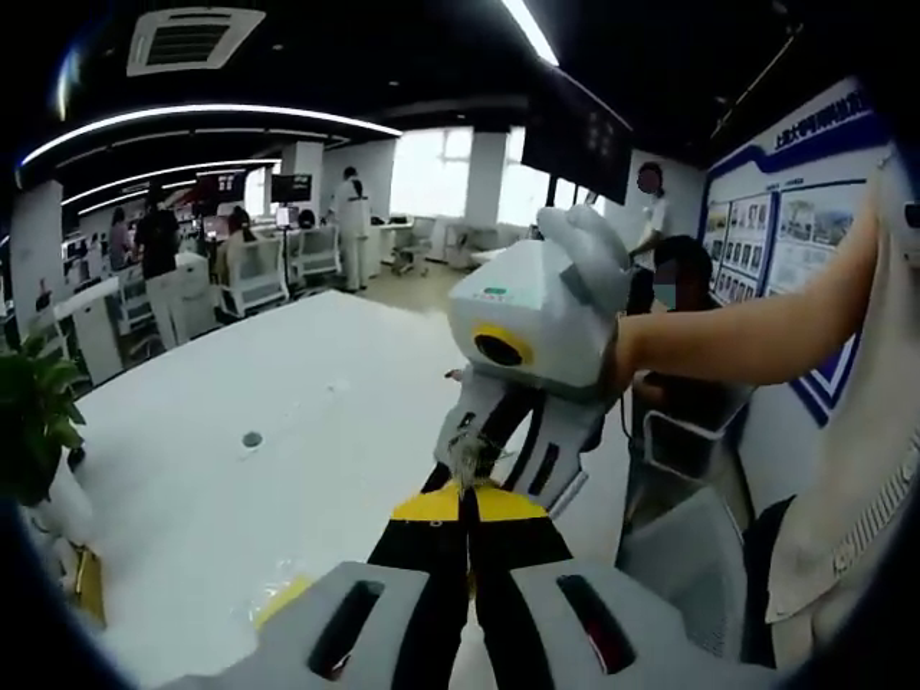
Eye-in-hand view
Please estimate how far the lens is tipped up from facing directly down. 64 degrees
